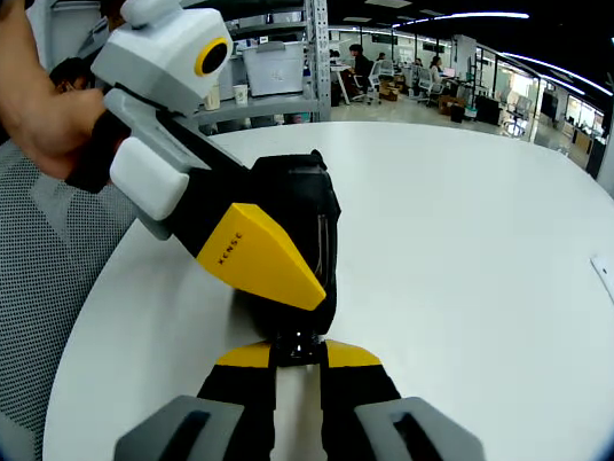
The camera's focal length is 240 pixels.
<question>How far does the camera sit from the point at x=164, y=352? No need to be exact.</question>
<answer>approximately 13 centimeters</answer>
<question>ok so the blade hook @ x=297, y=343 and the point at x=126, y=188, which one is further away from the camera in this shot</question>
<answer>the blade hook @ x=297, y=343</answer>
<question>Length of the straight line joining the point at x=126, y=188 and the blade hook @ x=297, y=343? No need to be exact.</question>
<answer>approximately 10 centimeters</answer>
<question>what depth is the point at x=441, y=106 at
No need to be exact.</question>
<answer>approximately 371 centimeters</answer>
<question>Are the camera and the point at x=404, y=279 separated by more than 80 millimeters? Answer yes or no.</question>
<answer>yes</answer>
